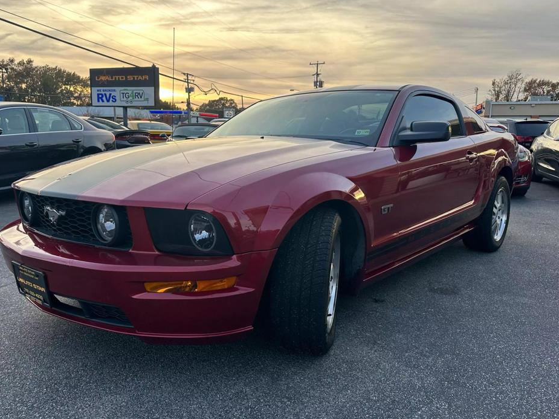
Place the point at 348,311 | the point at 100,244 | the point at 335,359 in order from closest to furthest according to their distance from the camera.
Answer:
the point at 100,244 < the point at 335,359 < the point at 348,311

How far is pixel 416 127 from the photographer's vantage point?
112 inches

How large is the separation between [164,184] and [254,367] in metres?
0.97

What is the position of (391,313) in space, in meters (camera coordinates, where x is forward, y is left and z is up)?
(2.95, -0.70, -0.65)

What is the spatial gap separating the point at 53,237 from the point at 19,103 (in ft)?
18.4

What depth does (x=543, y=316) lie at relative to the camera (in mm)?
2968

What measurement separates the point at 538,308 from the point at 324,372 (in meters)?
1.69

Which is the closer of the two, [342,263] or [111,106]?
[342,263]

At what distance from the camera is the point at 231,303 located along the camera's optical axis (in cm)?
191

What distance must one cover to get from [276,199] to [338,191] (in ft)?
1.34

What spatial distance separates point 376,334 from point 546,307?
1.26m

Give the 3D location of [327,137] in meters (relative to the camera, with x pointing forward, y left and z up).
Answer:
(3.02, -0.31, 0.46)

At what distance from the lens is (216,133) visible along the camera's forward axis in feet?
11.8

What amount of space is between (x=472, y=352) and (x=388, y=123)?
4.62 feet

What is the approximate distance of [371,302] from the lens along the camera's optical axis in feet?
10.3

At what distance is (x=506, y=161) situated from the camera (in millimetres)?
4486

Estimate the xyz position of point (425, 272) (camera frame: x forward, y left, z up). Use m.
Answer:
(3.83, -1.17, -0.50)

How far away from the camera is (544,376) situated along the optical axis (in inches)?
88.4

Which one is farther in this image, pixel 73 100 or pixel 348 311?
pixel 73 100

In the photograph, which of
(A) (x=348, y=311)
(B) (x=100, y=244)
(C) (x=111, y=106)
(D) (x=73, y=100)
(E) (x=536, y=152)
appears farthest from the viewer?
(D) (x=73, y=100)

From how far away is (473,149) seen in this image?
3832 mm

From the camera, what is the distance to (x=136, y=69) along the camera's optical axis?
2095cm

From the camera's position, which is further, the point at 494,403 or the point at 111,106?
the point at 111,106
